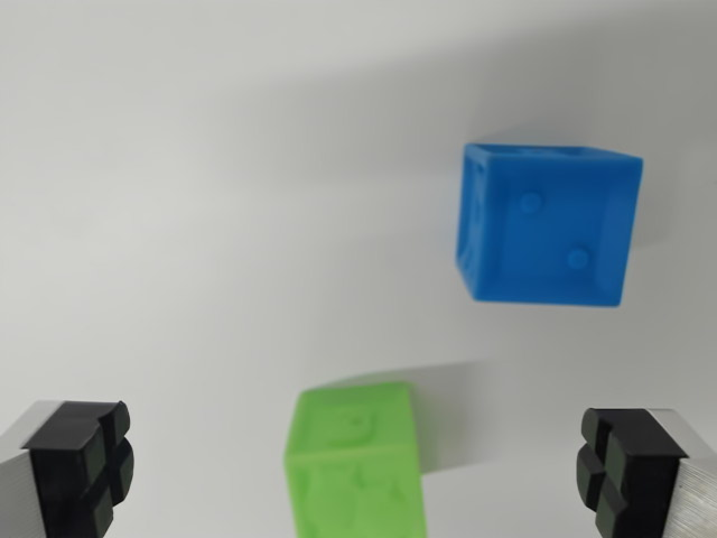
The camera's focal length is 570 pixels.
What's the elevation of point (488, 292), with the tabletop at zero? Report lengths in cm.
5.4 centimeters
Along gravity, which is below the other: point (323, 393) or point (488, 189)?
point (323, 393)
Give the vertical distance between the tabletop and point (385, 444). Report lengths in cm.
5.0 centimeters
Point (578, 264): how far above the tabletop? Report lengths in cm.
5.3 centimeters
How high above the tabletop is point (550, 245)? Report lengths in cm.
5.3 centimeters
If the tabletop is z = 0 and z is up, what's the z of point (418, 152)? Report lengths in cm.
0.0 centimeters
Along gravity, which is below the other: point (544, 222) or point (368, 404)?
point (368, 404)
